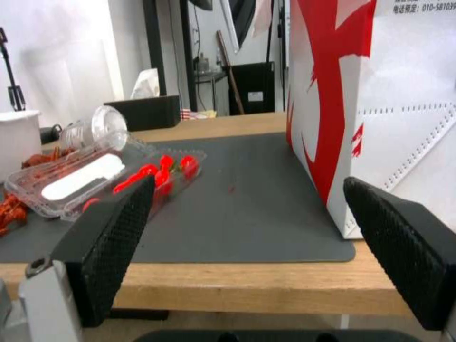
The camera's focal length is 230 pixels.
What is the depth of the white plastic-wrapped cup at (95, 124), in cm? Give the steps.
True size ≈ 15.2 cm
Edge pixels: (60, 139), (121, 115)
Apparent size = √((121 − 60)² + (139 − 115)²) = 66 px
Depth = focal length × true size ÷ apparent size = 230 × 15.2 ÷ 66 = 53.0 cm
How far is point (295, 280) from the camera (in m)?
0.19
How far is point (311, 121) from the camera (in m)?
0.28
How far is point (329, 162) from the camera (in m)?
0.24
